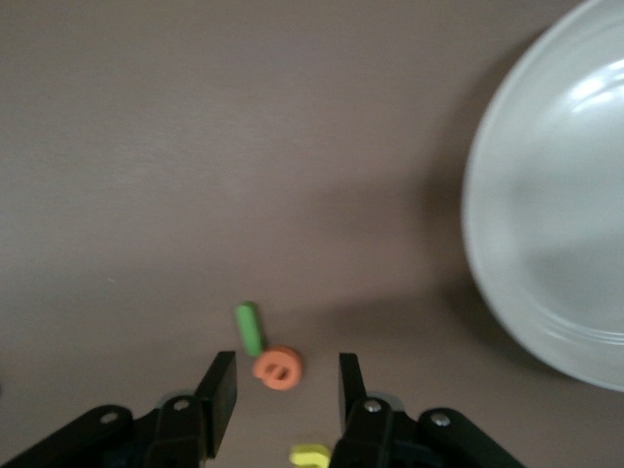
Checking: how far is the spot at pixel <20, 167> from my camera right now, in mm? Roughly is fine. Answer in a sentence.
It's roughly 229mm from the lens.
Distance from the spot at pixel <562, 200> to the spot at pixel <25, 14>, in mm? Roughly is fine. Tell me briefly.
Roughly 308mm.
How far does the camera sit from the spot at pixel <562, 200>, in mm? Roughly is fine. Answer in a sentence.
The spot at pixel <562, 200> sits about 195mm away.
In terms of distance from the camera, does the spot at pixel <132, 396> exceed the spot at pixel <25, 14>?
Yes.
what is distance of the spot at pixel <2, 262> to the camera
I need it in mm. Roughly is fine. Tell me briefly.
Estimated at 242mm.
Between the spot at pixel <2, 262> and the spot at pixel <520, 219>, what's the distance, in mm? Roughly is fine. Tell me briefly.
Looks like 310mm.
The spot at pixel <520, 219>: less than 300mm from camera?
Yes.
